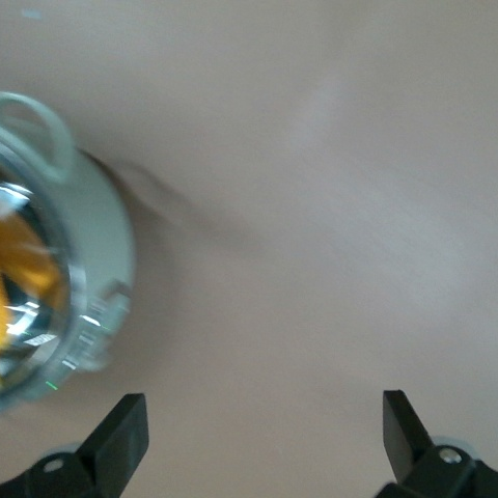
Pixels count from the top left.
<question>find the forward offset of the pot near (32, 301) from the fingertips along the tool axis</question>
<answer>6.7 inches</answer>
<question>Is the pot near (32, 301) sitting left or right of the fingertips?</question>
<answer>left</answer>
